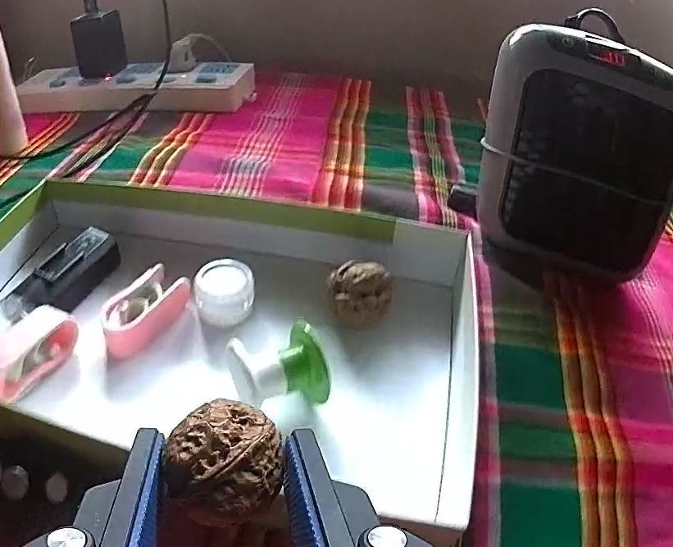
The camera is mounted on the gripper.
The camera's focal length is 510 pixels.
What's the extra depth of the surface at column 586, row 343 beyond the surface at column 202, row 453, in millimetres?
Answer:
About 143 mm
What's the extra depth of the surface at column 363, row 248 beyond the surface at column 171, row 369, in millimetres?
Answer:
About 50 mm
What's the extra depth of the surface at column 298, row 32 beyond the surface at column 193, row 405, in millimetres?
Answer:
About 338 mm
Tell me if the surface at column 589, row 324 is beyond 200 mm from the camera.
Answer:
Yes
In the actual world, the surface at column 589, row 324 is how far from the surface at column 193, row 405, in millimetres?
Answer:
About 210 mm
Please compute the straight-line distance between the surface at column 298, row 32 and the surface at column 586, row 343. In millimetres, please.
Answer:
About 454 mm
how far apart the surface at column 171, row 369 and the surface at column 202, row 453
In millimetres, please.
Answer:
About 116 mm
